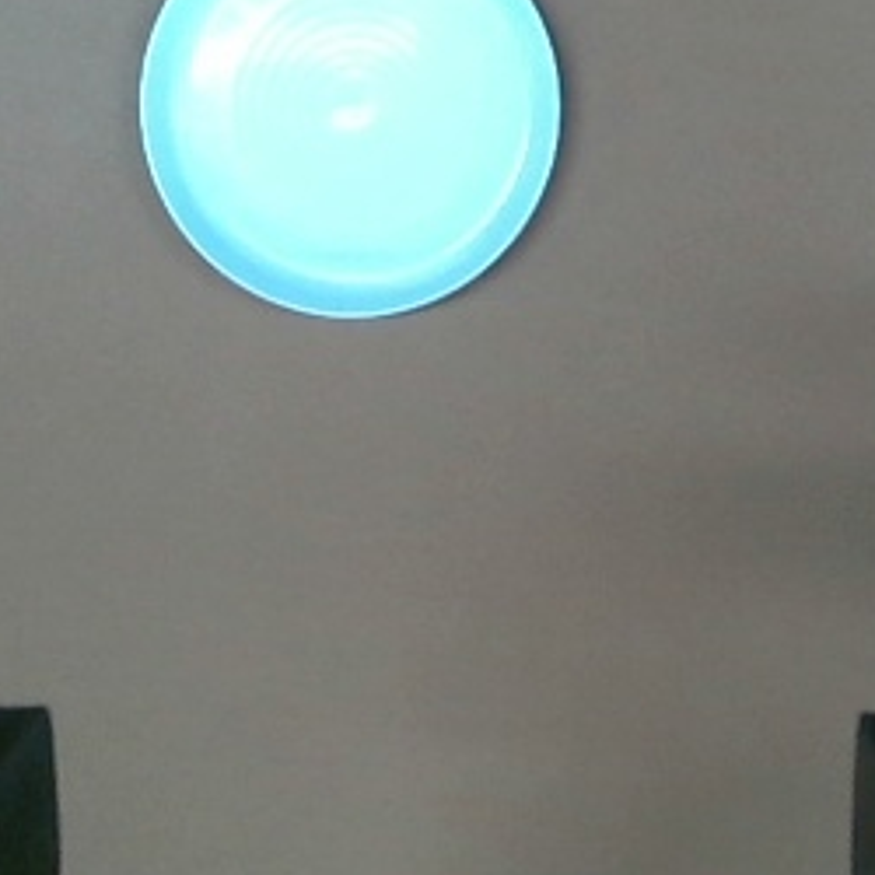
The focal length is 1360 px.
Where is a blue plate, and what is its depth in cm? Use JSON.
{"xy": [355, 71], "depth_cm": 60.7}
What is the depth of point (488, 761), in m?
0.645
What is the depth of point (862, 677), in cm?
63.8
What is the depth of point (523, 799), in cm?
64.6
